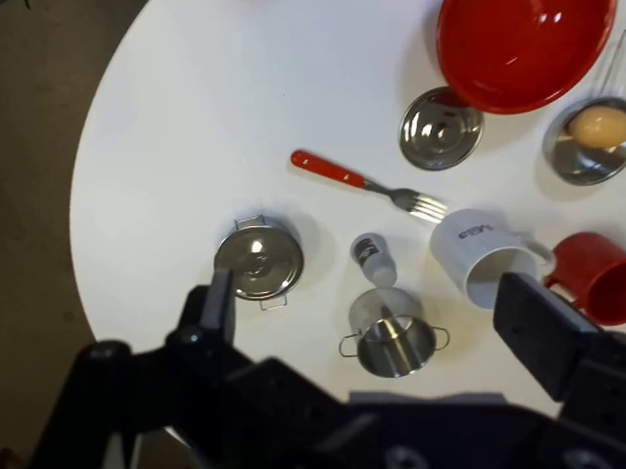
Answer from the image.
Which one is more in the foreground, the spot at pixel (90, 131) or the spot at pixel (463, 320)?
the spot at pixel (90, 131)
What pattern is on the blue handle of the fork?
The fork's handle is red, not blue.
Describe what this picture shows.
A robot gripper is over a round white table holding small metal pots, a lid, a fork, a white mug, a red mug, a red bowl, a small bottle and an egg in a metal ladle.
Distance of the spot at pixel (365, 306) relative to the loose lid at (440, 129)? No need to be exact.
231 millimeters
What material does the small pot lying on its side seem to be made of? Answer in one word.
Metal
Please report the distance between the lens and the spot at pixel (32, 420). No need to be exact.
1650 millimeters
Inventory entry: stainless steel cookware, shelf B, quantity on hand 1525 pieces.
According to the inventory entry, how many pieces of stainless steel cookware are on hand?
The entry lists 1525 pieces on hand.
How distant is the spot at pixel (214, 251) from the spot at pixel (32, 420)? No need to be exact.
1541 millimeters
